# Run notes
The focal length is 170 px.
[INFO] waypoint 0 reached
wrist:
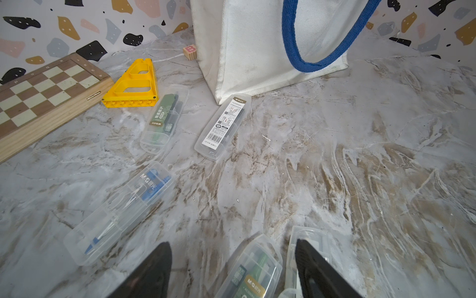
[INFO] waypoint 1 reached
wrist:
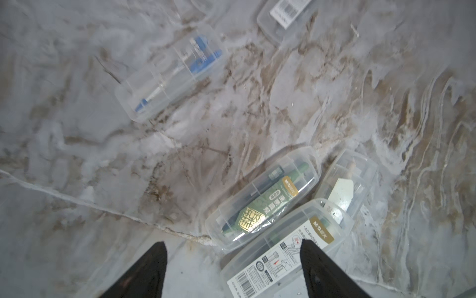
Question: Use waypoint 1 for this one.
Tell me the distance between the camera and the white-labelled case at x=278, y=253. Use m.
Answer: Approximately 0.159 m.

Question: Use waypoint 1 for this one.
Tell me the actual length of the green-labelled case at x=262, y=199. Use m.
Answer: Approximately 0.141 m.

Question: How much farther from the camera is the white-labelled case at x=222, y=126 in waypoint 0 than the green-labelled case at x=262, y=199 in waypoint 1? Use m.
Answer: 0.089 m.

